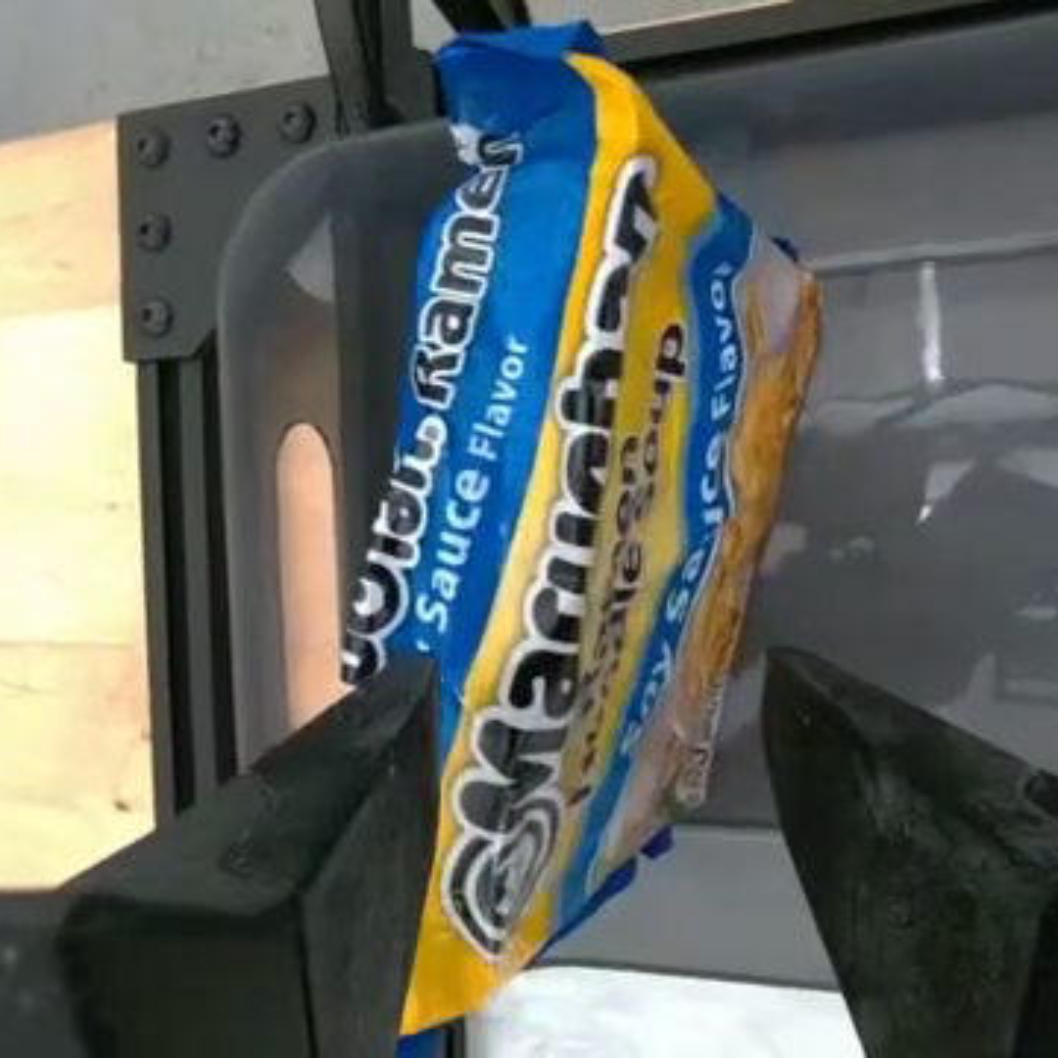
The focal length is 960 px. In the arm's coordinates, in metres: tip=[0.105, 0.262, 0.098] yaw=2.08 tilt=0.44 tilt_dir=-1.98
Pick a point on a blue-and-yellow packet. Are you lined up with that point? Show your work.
Blue-and-yellow packet: at (571, 504)
Spot straight below the gripper: (643, 672)
Error right in the image ≈ -0.005 m
Error up in the image ≈ 0.024 m
Image right, in the arm's axes = (cos(yaw), sin(yaw)) = (cos(2.08), sin(2.08)) = (-0.487, 0.873)
Image up, in the arm's axes = (-sin(yaw), cos(yaw)) = (-0.873, -0.487)
Move = error right · image right + error up · image up = -0.005 · (-0.487, 0.873) + 0.024 · (-0.873, -0.487) = (-0.019, -0.016) m
Target = tip + move = (0.105, 0.262) + (-0.019, -0.016) = (0.086, 0.246) m
Distance to move = √((-0.019)² + (-0.016)²) = 0.025 m
Lined up (within 0.02 m)? 0.025 ≥ 0.02, so no
